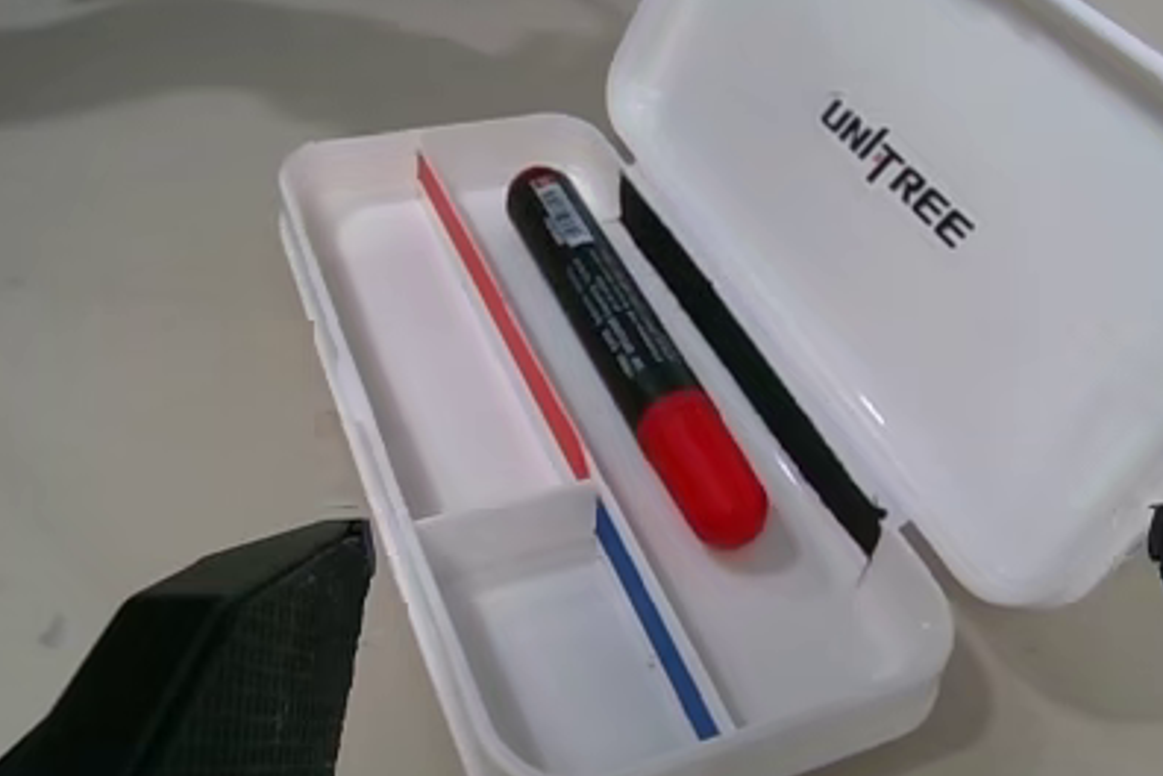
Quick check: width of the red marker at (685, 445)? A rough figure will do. 17mm.
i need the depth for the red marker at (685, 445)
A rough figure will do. 227mm.
